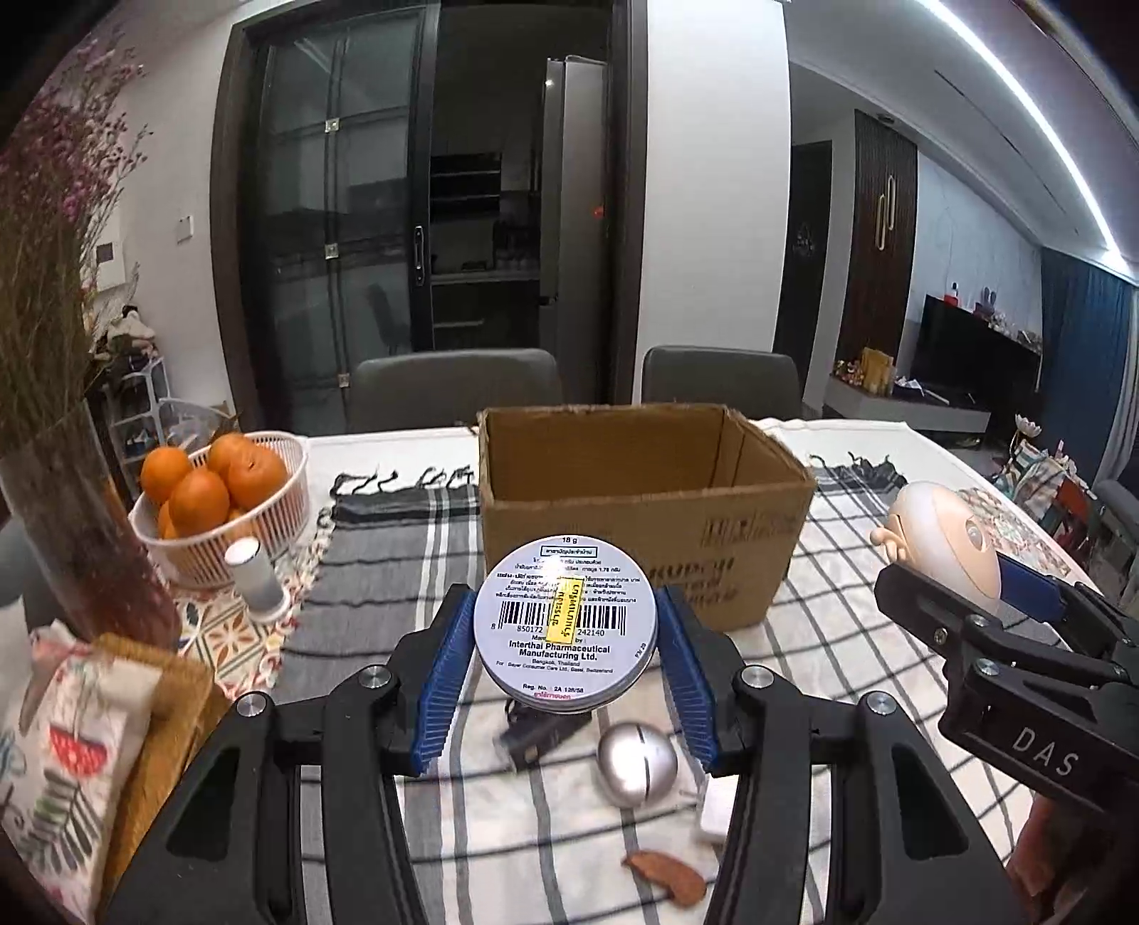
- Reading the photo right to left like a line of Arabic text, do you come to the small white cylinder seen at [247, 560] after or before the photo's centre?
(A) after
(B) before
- A
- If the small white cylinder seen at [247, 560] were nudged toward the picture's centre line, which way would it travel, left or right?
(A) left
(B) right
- B
